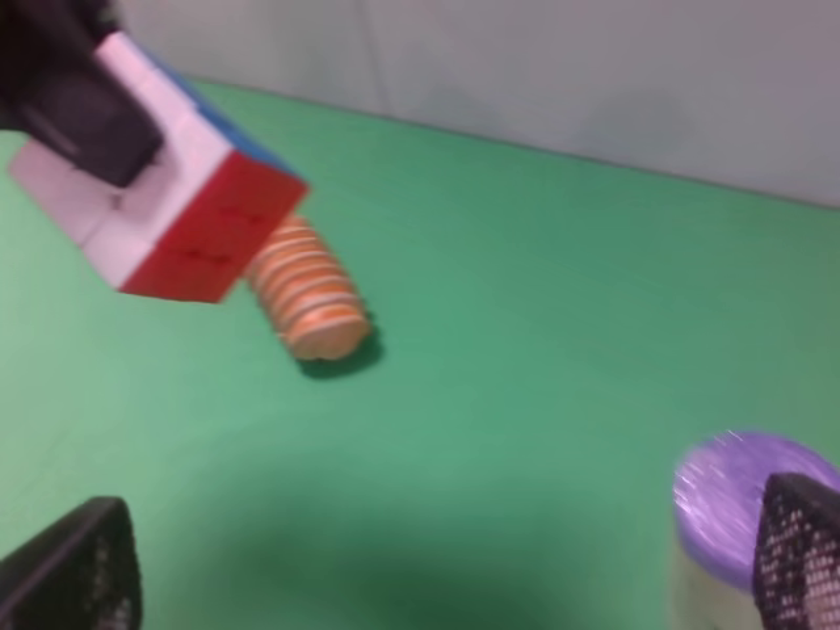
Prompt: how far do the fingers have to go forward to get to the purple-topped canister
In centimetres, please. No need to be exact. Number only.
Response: 16

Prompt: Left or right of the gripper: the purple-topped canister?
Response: right

